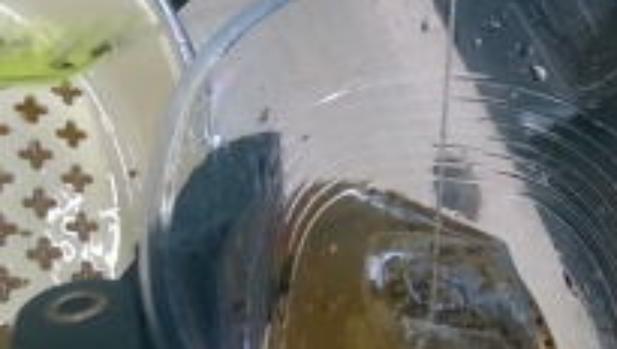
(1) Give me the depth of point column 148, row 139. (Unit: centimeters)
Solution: Roughly 18.1 cm.
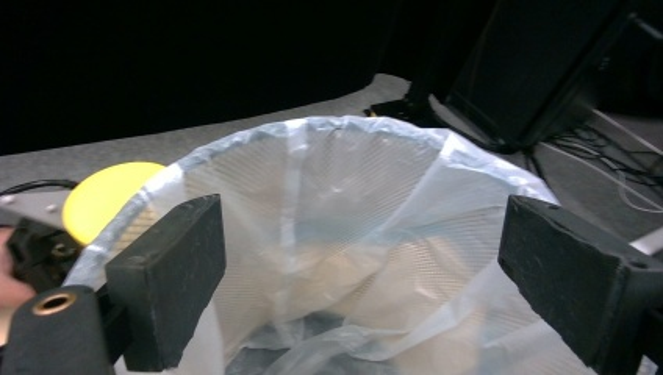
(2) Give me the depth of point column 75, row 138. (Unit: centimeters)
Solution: Roughly 100.4 cm.
